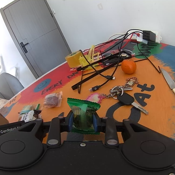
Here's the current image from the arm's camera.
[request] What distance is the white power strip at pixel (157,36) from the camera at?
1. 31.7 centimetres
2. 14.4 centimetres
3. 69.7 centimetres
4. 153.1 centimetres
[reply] 1.
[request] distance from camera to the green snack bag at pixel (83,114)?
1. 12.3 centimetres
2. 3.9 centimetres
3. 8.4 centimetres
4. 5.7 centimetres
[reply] 1.
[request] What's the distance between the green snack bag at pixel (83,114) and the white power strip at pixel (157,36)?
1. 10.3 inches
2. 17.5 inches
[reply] 2.
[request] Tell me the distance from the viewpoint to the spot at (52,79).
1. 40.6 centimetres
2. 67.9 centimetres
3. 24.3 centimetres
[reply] 1.
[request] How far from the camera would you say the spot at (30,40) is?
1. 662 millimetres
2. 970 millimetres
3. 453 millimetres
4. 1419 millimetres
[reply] 4.
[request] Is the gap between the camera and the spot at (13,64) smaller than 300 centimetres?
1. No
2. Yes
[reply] 2.
